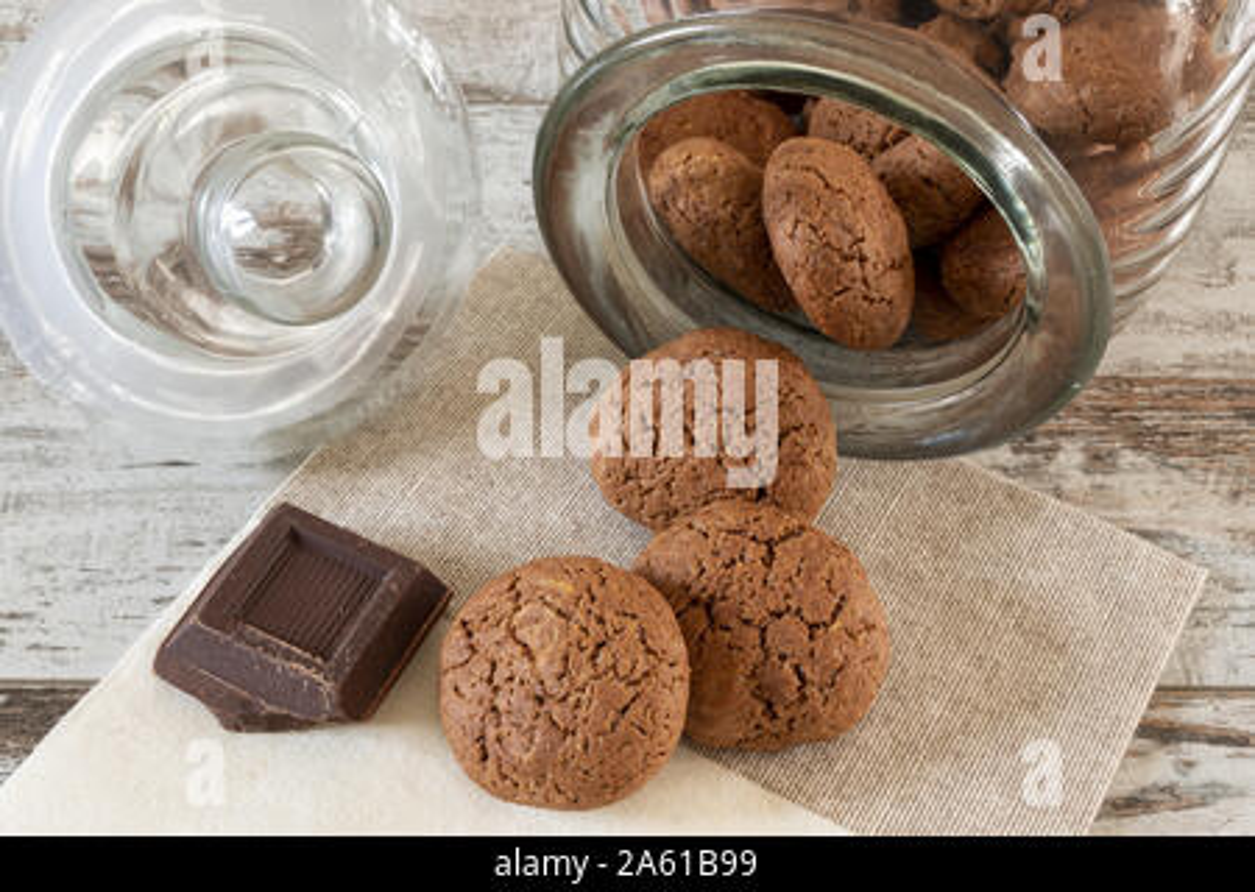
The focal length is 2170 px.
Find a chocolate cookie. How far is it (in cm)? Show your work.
Position in the image: (771, 628)
Edge pixels: (698, 514), (838, 734)
Span in the image = sqrt((838 - 698)^2 + (734 - 514)^2) = 261 px
Physical span ≈ 4.4 cm
Depth = focal length * physical span / span in the image = 2170 * 4.4 / 261 = 36.6 cm
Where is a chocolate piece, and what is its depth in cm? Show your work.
Position in the image: (302, 628)
Edge pixels: (165, 678), (433, 578)
Span in the image = sqrt((433 - 165)^2 + (678 - 578)^2) = 286 px
Physical span ≈ 4.9 cm
Depth = focal length * physical span / span in the image = 2170 * 4.9 / 286 = 37.2 cm
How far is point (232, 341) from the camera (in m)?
0.407
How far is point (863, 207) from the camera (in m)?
0.365
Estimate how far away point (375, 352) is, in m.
0.400
